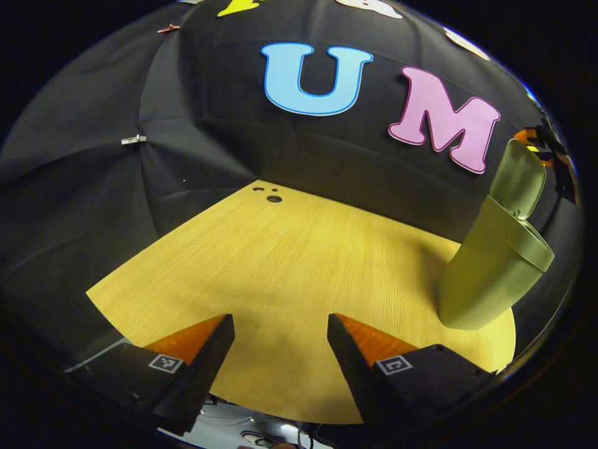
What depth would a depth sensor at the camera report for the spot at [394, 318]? 33.2 centimetres
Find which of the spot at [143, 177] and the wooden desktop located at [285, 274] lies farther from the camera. the spot at [143, 177]
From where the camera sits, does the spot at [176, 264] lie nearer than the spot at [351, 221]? yes
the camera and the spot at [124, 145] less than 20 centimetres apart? no
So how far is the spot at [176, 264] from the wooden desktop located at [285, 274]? 22.8 centimetres
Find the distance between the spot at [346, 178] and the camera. 64.9 centimetres
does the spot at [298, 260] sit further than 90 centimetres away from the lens no
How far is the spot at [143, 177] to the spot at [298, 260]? 61.9 centimetres
